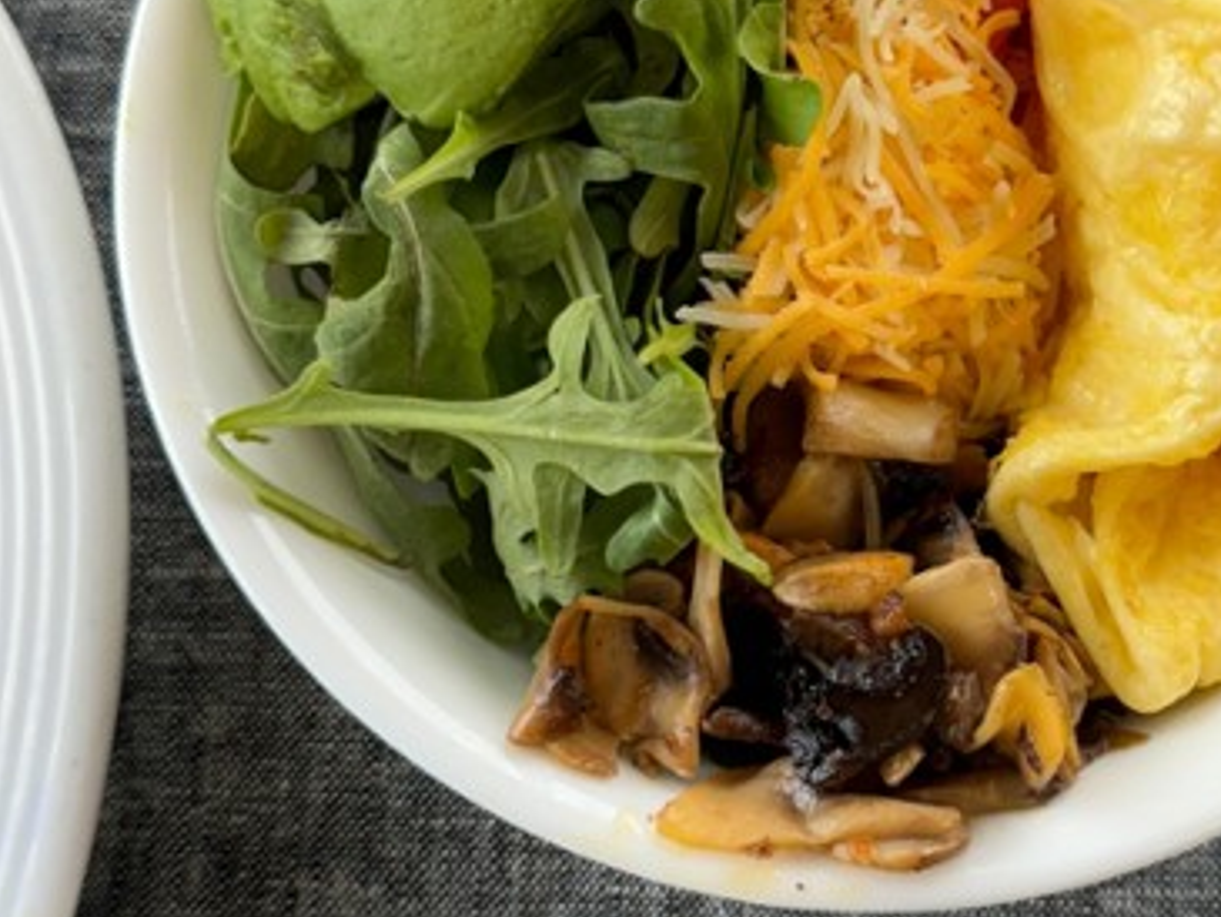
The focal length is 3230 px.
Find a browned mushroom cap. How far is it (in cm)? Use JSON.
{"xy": [811, 828], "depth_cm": 33.9}
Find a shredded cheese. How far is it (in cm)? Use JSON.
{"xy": [891, 162], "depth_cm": 35.2}
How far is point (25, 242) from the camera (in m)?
0.38
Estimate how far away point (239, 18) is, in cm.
35.1
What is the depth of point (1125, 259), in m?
0.36
